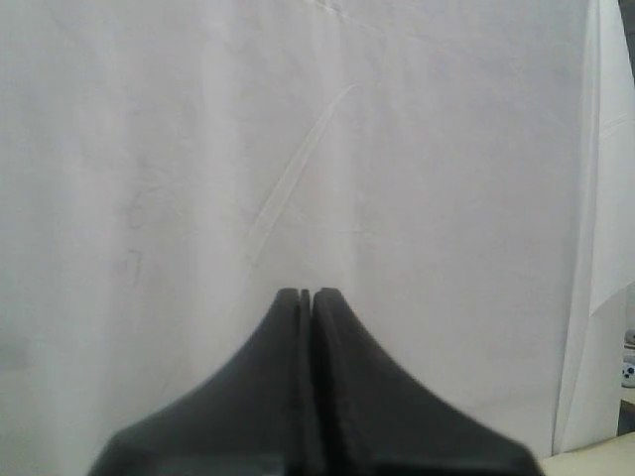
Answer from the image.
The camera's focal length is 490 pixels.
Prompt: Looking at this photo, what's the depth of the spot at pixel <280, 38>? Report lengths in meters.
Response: approximately 0.705 m

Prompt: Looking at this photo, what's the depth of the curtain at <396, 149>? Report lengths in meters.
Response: approximately 0.779 m

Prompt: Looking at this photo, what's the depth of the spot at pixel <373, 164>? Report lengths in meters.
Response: approximately 0.764 m

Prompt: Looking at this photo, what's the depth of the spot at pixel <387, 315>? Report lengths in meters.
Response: approximately 0.778 m

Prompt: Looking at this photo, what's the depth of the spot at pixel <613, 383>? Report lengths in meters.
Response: approximately 0.957 m

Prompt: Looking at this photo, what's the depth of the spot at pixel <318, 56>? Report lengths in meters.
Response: approximately 0.729 m

